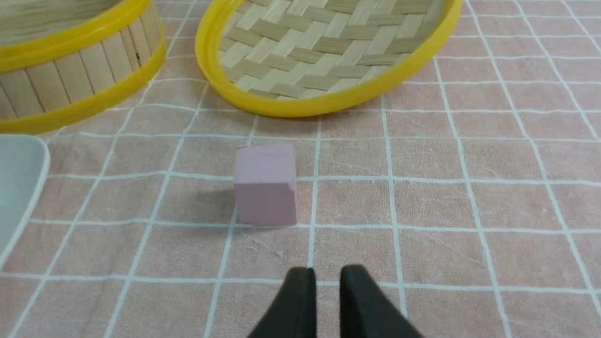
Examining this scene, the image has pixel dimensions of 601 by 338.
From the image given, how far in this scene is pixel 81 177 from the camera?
32.9 centimetres

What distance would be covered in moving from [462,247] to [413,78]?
17.6cm

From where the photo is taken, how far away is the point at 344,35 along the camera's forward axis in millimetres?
413

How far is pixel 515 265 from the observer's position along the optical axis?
0.258 meters

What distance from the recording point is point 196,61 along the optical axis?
0.440 metres

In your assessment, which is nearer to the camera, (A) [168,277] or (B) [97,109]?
(A) [168,277]

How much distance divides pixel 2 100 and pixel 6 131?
0.99 inches

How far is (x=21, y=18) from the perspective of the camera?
1.516ft

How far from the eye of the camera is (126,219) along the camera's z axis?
29.8 cm

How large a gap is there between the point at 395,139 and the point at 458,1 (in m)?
0.112

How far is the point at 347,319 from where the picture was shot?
101 millimetres

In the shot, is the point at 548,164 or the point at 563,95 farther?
the point at 563,95

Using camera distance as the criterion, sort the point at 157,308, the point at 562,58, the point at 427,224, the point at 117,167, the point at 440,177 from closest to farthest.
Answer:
1. the point at 157,308
2. the point at 427,224
3. the point at 440,177
4. the point at 117,167
5. the point at 562,58

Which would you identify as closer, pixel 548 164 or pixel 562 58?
pixel 548 164

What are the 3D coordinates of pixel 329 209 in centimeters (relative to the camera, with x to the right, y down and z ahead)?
(1.8, 2.5, 29.5)

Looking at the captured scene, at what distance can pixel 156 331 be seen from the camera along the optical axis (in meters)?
0.241

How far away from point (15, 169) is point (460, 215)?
0.280 metres

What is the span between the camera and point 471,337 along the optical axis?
23.0 cm

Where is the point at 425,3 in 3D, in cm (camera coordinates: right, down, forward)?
(9.7, -12.9, 38.4)

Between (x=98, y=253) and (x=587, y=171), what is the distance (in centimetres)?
30.2

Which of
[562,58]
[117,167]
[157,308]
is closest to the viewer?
[157,308]

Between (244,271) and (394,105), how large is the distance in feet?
0.598

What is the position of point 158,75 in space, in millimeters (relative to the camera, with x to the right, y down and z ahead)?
(-122, -81, 424)
